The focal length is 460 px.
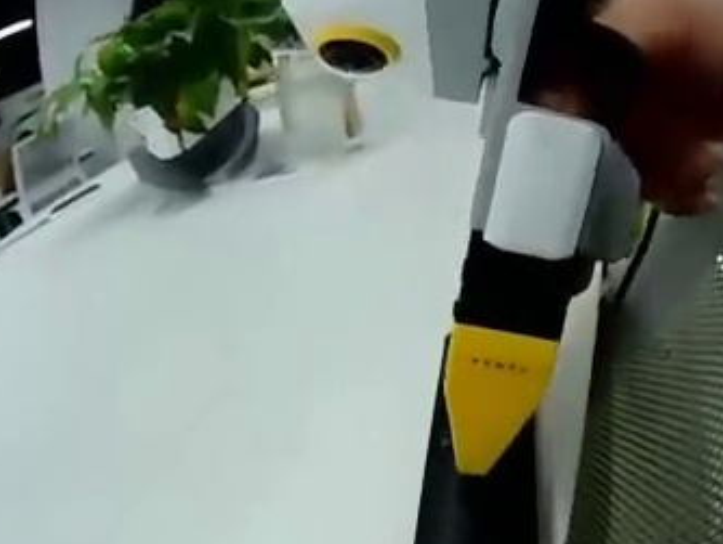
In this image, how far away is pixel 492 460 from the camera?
117 millimetres

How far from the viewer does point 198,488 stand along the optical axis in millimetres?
169

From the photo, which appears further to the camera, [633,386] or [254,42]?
[254,42]

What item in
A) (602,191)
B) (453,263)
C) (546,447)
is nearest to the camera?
(602,191)

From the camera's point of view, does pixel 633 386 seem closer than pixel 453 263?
Yes

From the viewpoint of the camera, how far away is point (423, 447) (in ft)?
0.552

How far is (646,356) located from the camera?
16.1cm

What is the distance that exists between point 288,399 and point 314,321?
0.197ft

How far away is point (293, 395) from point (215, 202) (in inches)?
13.67

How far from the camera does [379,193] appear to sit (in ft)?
1.380

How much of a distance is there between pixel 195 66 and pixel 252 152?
147 mm

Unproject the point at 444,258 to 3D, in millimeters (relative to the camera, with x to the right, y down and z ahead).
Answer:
(54, -9, 295)

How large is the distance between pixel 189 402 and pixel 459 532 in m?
0.160

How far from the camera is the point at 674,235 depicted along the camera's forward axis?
174 mm

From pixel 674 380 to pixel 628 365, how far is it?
0.112ft

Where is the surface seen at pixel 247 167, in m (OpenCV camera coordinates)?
(-0.152, -0.139, 0.582)

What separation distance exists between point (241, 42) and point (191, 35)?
0.077 meters

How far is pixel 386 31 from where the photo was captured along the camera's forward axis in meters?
0.131

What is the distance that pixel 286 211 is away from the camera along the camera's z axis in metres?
0.421

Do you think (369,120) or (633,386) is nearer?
(633,386)

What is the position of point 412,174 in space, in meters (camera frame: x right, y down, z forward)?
(0.048, -0.101, 0.463)

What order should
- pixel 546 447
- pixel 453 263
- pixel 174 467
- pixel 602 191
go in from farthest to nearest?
pixel 453 263 → pixel 174 467 → pixel 546 447 → pixel 602 191

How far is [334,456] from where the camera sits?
172mm
